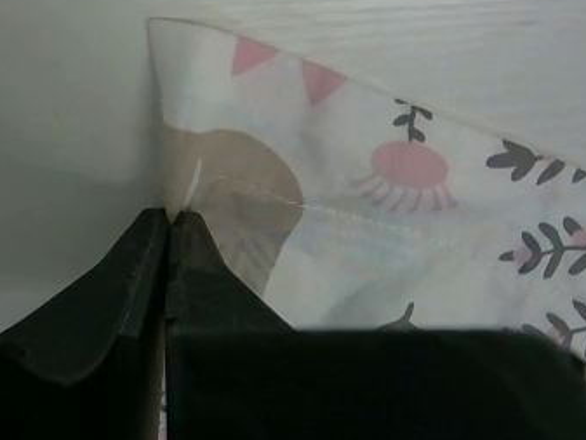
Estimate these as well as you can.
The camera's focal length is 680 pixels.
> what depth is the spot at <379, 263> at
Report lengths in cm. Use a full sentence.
The camera is separated from the spot at <379, 263> by 15.6 cm.
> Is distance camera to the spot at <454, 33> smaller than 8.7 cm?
No
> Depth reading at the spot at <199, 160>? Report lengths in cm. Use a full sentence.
Looking through the camera, the spot at <199, 160> is about 14.0 cm away.
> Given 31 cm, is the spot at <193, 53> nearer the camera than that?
Yes
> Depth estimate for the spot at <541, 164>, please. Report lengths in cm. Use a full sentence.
Measured from the camera, the spot at <541, 164> is 15.7 cm away.
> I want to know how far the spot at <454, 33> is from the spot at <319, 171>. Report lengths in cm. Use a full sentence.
The distance from the spot at <454, 33> to the spot at <319, 171> is 4.0 cm.
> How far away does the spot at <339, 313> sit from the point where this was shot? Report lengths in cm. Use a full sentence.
From where the picture was taken, the spot at <339, 313> is about 15.7 cm away.
